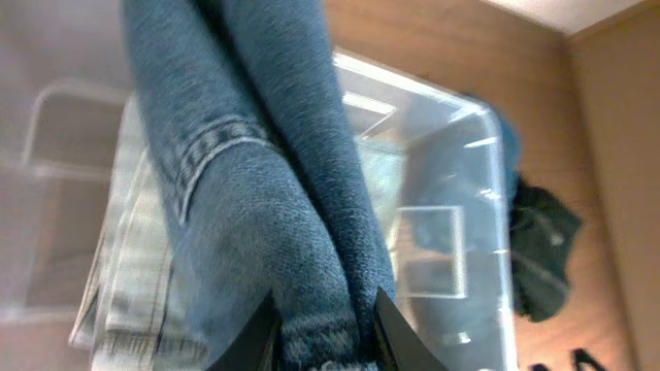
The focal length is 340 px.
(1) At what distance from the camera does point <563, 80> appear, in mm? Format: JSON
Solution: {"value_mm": 734}
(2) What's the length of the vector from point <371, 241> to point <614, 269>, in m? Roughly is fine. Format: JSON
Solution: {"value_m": 0.86}
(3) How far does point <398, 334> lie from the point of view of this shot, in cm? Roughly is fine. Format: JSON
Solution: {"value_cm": 7}
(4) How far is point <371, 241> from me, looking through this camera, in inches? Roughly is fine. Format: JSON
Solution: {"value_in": 4}
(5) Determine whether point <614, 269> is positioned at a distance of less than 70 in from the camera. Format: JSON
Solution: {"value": true}
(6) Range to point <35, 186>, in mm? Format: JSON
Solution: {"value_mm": 247}
